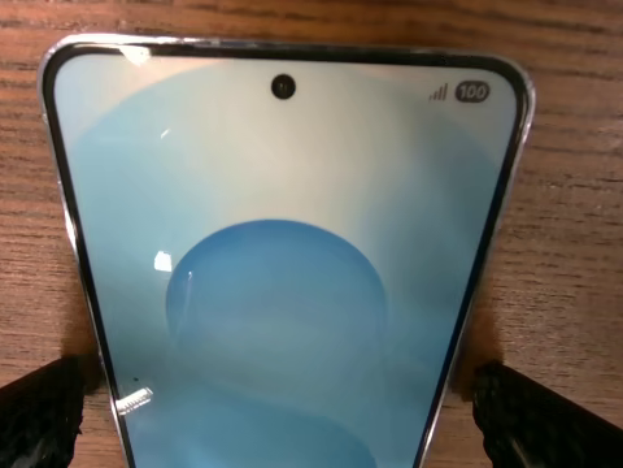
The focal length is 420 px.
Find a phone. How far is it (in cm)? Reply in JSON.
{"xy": [283, 170], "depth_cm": 7.2}
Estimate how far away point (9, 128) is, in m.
0.070
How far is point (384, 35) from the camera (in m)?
0.063
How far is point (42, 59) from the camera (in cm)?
6.5
